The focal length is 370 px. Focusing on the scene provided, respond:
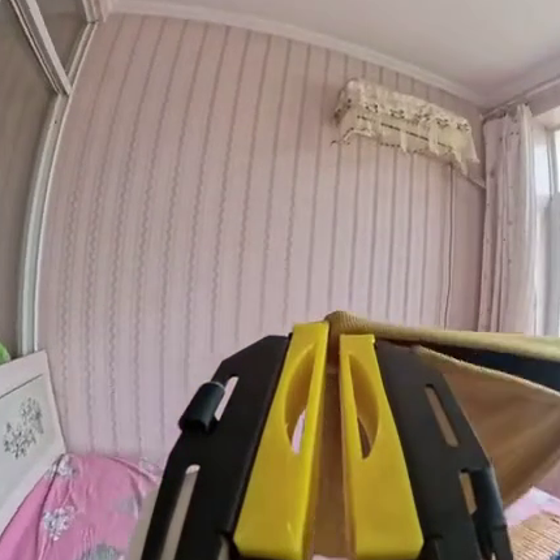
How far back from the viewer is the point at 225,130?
2471 mm

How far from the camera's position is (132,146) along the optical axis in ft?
7.523

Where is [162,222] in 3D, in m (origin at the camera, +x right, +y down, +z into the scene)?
(-0.764, -0.379, 2.336)

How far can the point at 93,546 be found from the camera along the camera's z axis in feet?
3.840

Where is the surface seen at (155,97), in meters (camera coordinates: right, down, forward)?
(-0.882, -1.257, 2.344)

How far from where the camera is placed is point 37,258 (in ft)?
6.753

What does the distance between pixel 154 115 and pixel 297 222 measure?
1239 millimetres

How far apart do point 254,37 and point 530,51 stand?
226.5 cm

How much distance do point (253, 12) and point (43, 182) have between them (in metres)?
1.929

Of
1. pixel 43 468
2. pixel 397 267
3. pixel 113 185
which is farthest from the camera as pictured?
pixel 397 267

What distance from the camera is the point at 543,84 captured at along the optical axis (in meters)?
2.548

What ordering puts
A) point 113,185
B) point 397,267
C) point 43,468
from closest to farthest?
point 43,468
point 113,185
point 397,267

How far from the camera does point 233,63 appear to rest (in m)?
2.511

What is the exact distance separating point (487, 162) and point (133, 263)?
309.7cm

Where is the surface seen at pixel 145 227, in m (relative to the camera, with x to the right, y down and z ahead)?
(-0.867, -0.345, 2.304)

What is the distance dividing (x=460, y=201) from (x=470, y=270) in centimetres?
63.0

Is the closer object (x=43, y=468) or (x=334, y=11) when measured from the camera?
(x=43, y=468)

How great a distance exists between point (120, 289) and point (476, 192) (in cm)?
304.5

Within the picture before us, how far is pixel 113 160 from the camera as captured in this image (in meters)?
2.258

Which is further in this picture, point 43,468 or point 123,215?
point 123,215

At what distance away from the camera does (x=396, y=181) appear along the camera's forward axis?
110.59 inches

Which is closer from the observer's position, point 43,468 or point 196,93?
point 43,468

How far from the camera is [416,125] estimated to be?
274.1 cm
